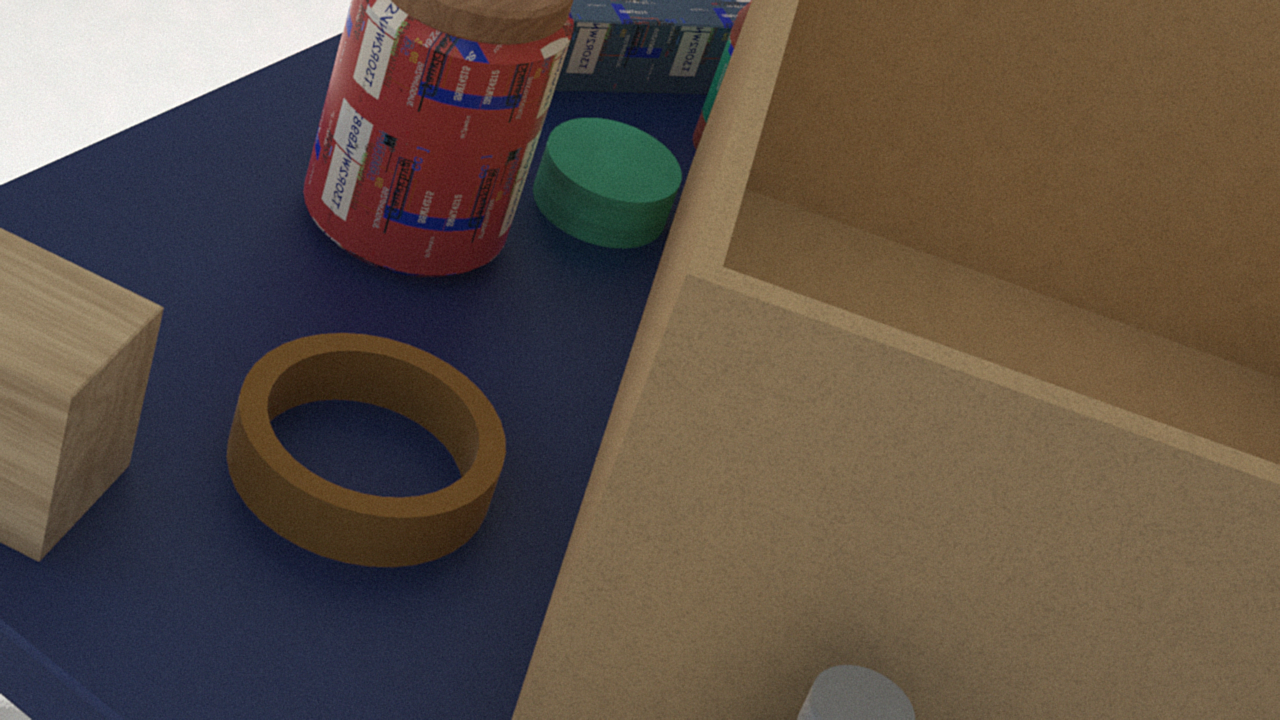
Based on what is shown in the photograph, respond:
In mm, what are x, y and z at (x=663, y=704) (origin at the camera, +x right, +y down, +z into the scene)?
(7, 103, 745)

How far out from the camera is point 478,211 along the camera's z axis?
0.967m

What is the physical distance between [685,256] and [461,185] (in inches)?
9.96

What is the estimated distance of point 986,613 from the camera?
70.2cm

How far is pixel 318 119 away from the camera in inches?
41.31

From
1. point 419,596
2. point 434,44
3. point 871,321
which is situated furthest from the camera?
point 434,44

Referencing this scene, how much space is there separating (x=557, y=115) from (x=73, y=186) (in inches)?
9.17

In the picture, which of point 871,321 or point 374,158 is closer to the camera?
point 871,321

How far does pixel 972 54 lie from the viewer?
1039 millimetres

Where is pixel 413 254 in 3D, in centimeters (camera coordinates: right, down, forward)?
(-8.8, -4.1, 97.1)

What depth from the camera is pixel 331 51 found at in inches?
42.98

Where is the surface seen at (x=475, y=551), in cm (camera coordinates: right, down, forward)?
(-5.8, 6.7, 87.5)

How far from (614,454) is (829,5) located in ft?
1.215

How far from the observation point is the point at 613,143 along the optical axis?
1.055 metres

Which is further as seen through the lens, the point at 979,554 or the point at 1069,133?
the point at 1069,133

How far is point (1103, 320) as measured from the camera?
109.9cm

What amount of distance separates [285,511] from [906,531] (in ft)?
0.819

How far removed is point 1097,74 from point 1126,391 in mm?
136

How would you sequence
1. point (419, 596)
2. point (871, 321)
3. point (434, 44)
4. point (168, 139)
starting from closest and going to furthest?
point (871, 321) < point (419, 596) < point (434, 44) < point (168, 139)

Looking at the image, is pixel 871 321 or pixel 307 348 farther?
pixel 307 348

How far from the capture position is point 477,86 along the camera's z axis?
92.3cm

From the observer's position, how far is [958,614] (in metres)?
0.704

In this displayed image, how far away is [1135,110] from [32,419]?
1.612ft
